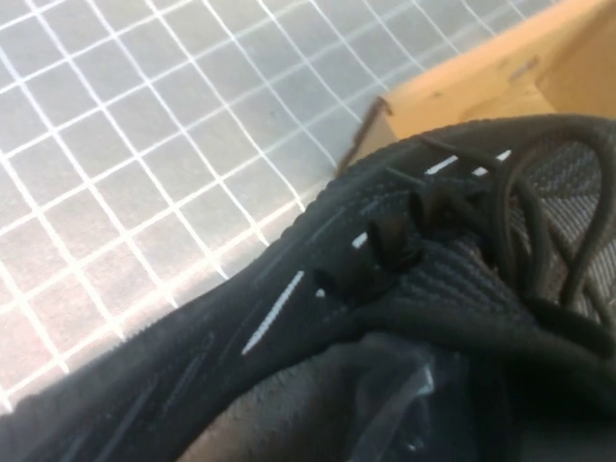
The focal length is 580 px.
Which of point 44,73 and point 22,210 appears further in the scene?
point 44,73

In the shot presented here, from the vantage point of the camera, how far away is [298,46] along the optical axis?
0.474 meters

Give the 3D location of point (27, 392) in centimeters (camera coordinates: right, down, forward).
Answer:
(-17.2, 9.7, 36.9)

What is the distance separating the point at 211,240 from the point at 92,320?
0.312ft

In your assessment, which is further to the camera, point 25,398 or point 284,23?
point 284,23

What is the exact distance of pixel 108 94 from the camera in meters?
0.437

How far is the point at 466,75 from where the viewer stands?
0.346 meters

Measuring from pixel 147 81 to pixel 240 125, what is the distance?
0.256 feet

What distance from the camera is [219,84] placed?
453 mm

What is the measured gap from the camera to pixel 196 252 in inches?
16.14

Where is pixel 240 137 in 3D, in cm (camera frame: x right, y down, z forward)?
(-4.6, -7.7, 44.2)

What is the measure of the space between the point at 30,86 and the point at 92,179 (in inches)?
3.45

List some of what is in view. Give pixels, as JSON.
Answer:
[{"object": "shoe", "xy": [290, 328]}]

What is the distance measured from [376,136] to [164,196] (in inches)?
6.59

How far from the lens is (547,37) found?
370mm

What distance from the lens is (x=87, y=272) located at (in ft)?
1.300

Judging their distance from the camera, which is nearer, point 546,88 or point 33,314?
point 33,314

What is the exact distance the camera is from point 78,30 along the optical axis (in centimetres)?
45.0
